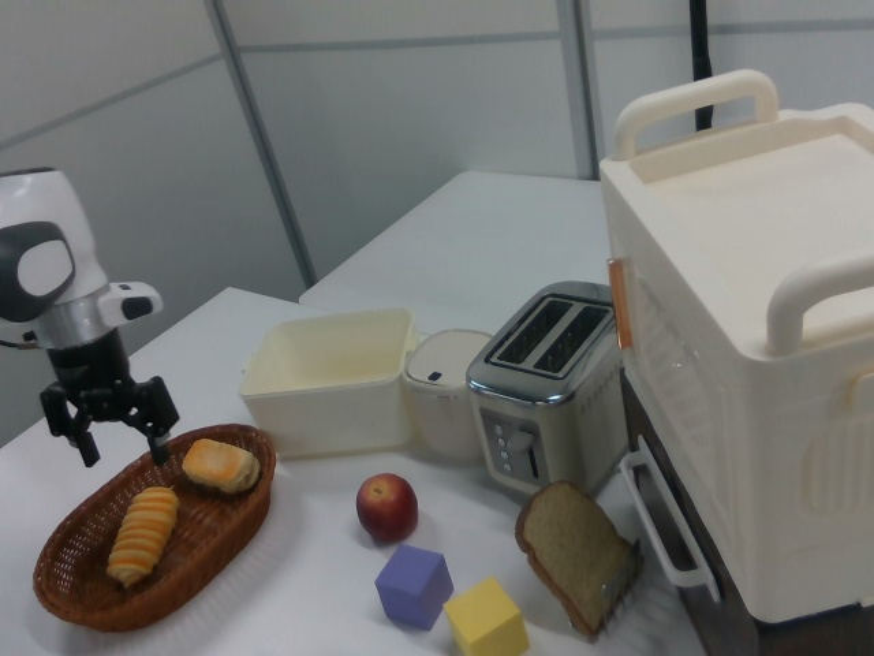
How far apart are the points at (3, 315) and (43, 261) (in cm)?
6.0
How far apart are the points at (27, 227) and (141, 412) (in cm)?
25.0
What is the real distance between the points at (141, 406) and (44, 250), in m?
0.234
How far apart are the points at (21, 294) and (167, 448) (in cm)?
26.9
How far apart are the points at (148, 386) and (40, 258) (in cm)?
19.3
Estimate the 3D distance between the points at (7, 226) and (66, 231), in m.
0.071
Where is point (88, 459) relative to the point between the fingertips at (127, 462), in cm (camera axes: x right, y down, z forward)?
-4.5, -0.4, -0.2
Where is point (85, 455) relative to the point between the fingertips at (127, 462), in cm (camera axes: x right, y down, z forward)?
-4.7, -0.9, -0.5
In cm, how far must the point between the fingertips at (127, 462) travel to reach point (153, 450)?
5.4
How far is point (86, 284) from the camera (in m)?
0.855
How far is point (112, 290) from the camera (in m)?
0.887
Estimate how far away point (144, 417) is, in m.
0.940
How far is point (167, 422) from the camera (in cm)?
92.5
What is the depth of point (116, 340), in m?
0.903
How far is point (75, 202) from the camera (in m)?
0.846
